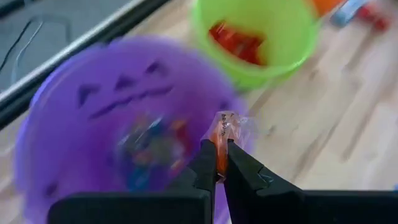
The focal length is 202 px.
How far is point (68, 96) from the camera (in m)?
0.177
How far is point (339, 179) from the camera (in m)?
0.313
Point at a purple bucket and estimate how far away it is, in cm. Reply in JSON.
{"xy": [94, 125], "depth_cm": 23.1}
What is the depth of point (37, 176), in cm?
14.8
